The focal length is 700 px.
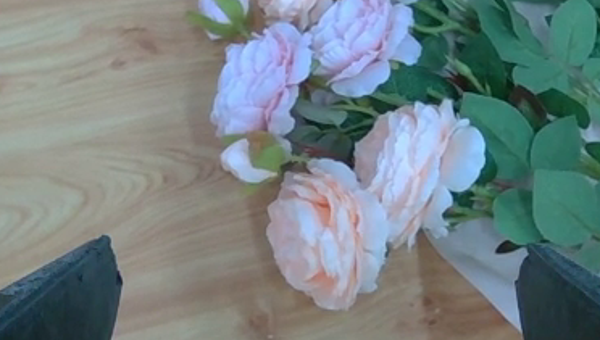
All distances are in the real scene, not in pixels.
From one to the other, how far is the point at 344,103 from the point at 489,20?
0.339 feet

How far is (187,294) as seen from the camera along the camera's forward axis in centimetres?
37.3

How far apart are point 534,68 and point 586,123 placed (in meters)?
0.045

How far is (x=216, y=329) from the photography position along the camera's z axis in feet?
1.214

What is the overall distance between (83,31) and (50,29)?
0.060 ft

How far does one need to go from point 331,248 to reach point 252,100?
8.3 centimetres

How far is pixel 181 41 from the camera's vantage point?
1.351ft

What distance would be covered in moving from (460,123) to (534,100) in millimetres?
48

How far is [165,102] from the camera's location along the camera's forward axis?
0.401m

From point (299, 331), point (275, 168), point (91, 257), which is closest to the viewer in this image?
point (91, 257)

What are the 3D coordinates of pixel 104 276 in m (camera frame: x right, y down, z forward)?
(-0.039, 0.021, 0.139)

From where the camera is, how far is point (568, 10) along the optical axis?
0.393 meters

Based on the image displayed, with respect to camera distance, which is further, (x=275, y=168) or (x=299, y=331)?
(x=299, y=331)

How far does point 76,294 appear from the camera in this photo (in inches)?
4.86

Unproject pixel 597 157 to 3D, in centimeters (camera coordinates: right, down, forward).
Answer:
(16.0, -0.7, 36.8)

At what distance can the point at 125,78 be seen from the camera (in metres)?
0.403

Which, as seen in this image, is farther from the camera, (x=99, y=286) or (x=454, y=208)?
(x=454, y=208)

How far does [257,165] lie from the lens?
0.338 metres

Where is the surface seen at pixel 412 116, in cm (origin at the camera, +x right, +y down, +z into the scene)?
(5.5, -2.6, 33.9)

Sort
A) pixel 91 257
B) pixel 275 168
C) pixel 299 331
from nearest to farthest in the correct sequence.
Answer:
pixel 91 257 → pixel 275 168 → pixel 299 331

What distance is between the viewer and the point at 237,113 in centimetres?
34.8

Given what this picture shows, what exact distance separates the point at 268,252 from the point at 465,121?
12.8 cm

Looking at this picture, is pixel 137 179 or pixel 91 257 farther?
pixel 137 179
